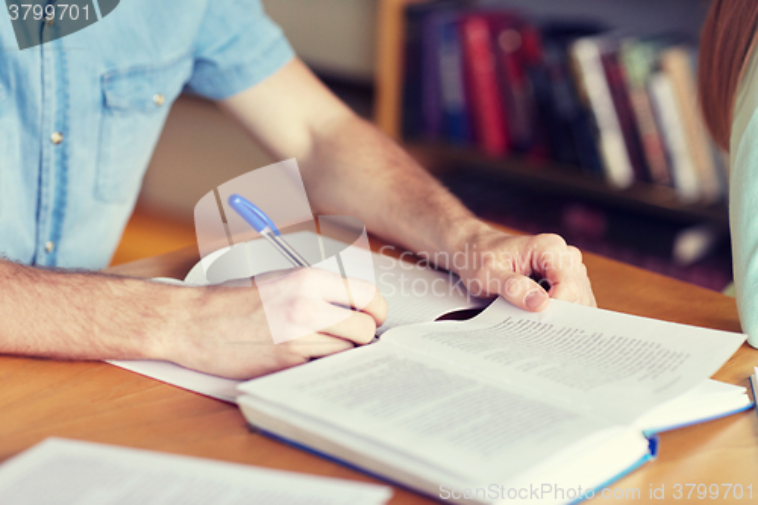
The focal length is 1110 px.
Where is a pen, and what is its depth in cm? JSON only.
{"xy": [266, 228], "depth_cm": 87.6}
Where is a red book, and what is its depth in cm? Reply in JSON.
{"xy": [484, 85], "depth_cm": 171.1}
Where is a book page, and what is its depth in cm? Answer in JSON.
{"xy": [426, 410], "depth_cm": 68.2}
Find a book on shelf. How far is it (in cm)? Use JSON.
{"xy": [692, 120], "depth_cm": 156.0}
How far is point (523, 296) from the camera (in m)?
0.84
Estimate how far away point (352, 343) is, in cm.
78.4
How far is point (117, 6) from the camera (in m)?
1.05
